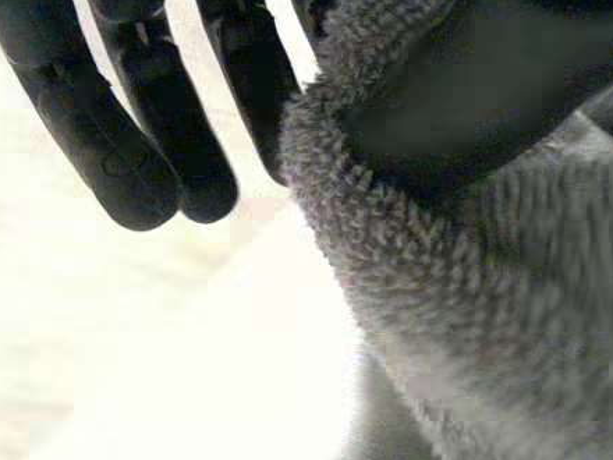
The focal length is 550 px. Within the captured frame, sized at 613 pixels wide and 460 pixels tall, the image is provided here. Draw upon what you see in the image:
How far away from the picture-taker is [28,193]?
511 millimetres

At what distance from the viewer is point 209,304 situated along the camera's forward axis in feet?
1.75

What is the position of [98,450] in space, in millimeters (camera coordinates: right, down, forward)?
(-162, 172, 421)

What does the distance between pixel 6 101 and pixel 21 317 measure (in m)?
0.20

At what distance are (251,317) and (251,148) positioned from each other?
0.24 metres

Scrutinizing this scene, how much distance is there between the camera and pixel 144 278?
56.5 centimetres

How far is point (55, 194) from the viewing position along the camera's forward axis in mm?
522

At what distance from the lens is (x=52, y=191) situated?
1.709 feet

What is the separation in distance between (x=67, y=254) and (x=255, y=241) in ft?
0.63

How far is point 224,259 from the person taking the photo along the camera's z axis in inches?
23.88

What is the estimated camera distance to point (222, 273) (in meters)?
0.59

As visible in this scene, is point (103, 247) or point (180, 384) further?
point (103, 247)

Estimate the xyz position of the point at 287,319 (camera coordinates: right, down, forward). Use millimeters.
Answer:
(-14, 66, 404)

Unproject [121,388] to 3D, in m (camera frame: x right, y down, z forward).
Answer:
(-0.170, 0.145, 0.499)

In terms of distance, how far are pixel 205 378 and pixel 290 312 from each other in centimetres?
8.1

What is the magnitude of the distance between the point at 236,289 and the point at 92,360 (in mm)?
164

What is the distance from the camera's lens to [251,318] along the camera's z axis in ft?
1.46

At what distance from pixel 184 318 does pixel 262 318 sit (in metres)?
0.14

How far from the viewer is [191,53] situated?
0.58 m
